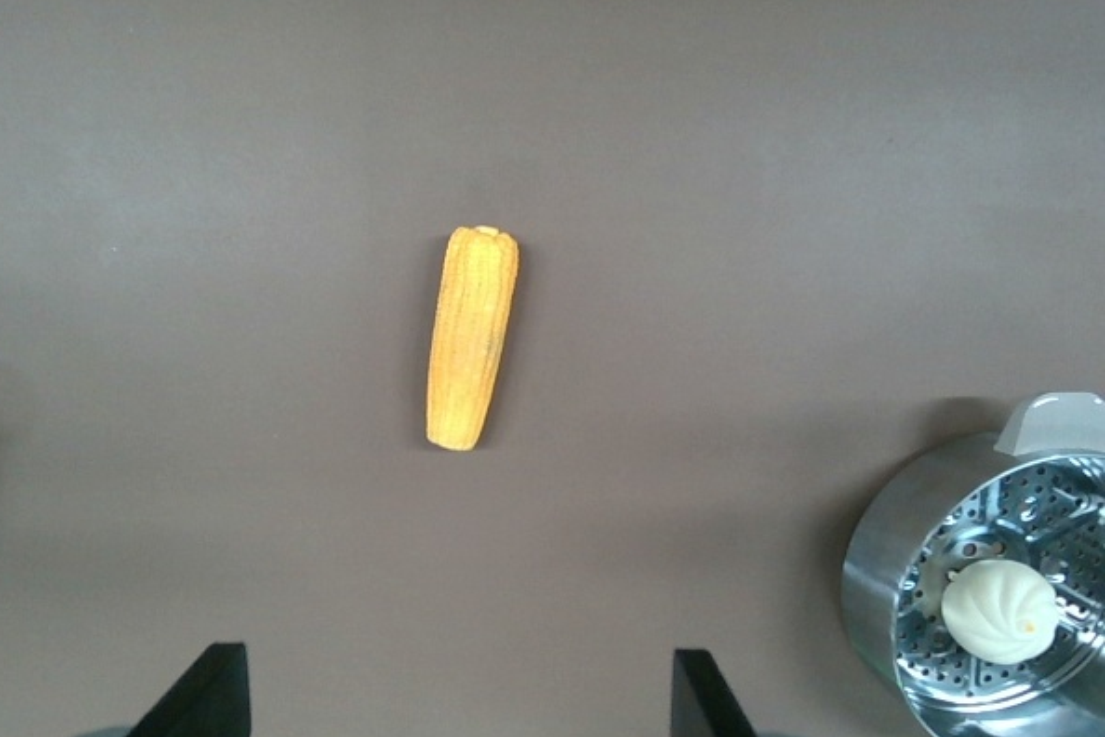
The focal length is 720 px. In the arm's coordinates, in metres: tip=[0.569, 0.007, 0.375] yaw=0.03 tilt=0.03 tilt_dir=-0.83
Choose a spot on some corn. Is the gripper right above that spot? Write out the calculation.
Corn: pixel (482, 252)
Going straight down, the gripper lands at: (484, 418)
Offset right in the picture ≈ 0.000 m
Offset up in the picture ≈ 0.114 m
Picture right, in the arm's axes = (cos(yaw), sin(yaw)) = (cos(0.03), sin(0.03)) = (1.000, 0.030)
Picture up, in the arm's axes = (-sin(yaw), cos(yaw)) = (-0.030, 1.000)
Move = offset right * picture right + offset up * picture up = 0.000 * (1.000, 0.030) + 0.114 * (-0.030, 1.000) = (-0.003, 0.114) m
Goal = tip + move = (0.569, 0.007) + (-0.003, 0.114) = (0.566, 0.121) m
Length of the move = sqrt((-0.003)^2 + 0.114^2) = 0.114 m
Lined up (within 0.02 m)? 0.114 >= 0.02, so no
